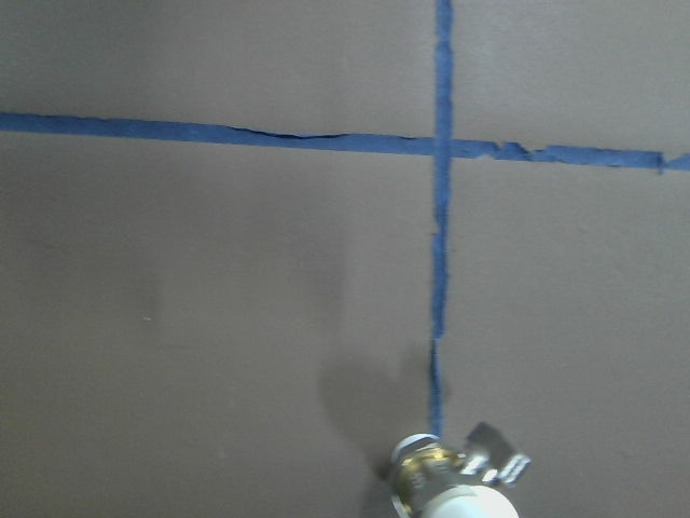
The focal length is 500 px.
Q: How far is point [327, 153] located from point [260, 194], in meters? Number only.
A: 0.042
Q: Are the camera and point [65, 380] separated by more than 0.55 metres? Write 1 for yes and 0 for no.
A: 0
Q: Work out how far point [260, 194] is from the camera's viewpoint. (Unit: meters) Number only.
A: 0.270
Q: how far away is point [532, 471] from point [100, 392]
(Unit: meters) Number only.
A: 0.236
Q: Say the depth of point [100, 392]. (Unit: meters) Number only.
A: 0.263
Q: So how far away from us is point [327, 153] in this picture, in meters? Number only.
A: 0.272
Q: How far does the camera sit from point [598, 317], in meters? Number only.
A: 0.280
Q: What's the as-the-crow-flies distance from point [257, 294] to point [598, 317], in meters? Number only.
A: 0.189
